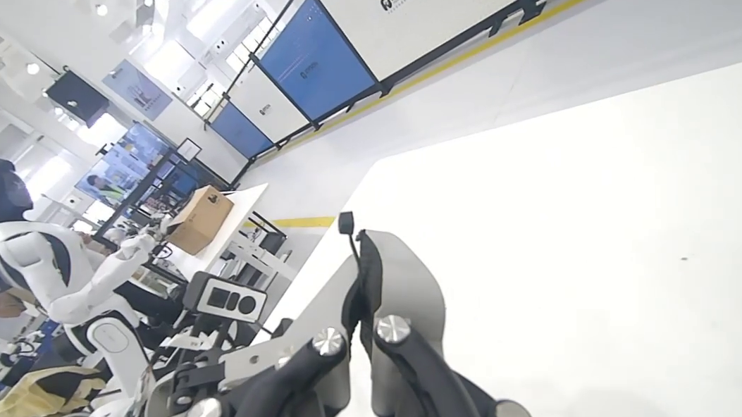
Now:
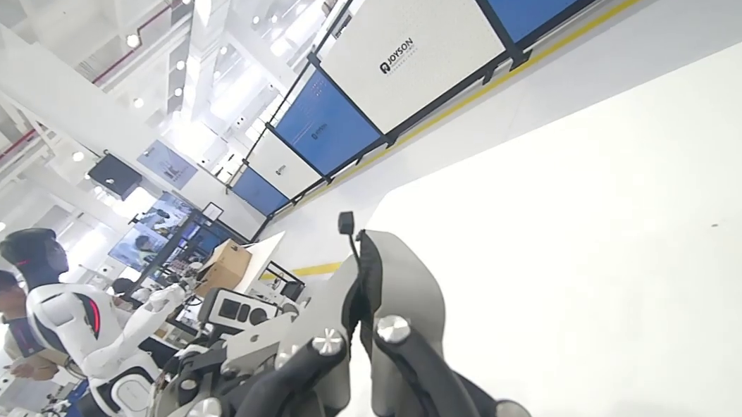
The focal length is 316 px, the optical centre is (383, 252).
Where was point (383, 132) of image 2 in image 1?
[378, 78]
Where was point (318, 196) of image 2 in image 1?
[304, 143]
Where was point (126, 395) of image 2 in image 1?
[102, 337]
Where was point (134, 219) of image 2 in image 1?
[102, 150]
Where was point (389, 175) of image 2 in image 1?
[380, 129]
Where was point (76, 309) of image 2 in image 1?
[43, 251]
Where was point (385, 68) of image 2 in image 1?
[386, 4]
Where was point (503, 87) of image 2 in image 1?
[510, 43]
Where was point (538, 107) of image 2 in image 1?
[543, 72]
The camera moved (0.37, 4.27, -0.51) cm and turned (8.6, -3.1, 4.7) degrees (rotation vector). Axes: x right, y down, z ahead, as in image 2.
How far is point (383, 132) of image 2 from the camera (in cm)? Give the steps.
Match in image 1: (378, 78)
Lens distortion: small
With the camera's turn undone = (378, 78) rotated by (-8.6, 3.1, -4.7) degrees = (383, 136)
Shift in y = 136 − 132 = 4 px, too small to triangulate
Depth ≈ 318.4 cm
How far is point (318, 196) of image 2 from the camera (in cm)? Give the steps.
Match in image 1: (304, 143)
Lens distortion: small
With the camera's turn undone = (304, 143) rotated by (-8.6, 3.1, -4.7) degrees = (318, 200)
Shift in y = 200 − 196 = 4 px, too small to triangulate
Depth ≈ 412.4 cm
